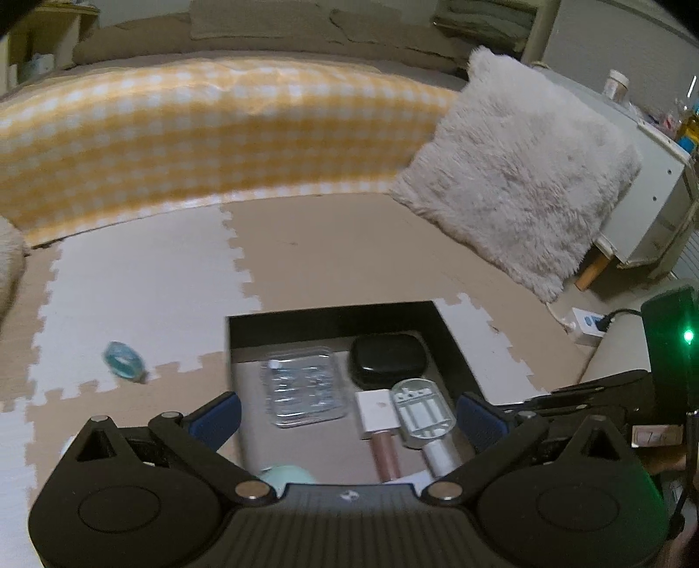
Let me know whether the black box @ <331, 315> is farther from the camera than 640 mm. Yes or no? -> no
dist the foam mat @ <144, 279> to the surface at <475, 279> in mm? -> 470 mm
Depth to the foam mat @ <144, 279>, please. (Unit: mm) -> 349 mm
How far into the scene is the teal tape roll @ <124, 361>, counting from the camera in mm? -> 241 mm
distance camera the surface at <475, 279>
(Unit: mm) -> 478 mm
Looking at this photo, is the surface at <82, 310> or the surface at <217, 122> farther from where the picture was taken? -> the surface at <217, 122>
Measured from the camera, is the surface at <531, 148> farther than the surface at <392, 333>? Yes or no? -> yes
